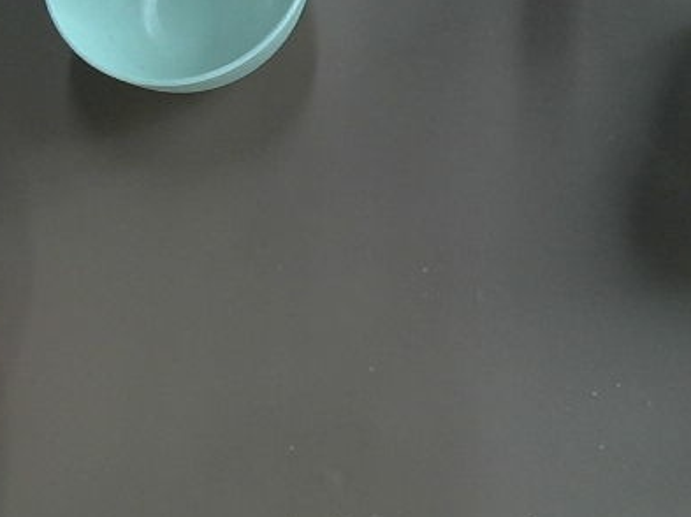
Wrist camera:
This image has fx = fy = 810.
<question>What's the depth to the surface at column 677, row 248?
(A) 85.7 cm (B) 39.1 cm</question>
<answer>B</answer>
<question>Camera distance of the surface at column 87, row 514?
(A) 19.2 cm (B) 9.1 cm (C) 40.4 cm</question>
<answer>C</answer>
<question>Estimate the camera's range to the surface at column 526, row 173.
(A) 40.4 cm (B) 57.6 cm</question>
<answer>A</answer>
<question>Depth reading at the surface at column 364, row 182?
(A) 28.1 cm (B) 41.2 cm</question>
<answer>B</answer>
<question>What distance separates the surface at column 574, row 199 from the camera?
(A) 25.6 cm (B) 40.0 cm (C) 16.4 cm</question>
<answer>B</answer>
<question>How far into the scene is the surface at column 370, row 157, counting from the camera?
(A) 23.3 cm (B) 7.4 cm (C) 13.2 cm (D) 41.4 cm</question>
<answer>D</answer>
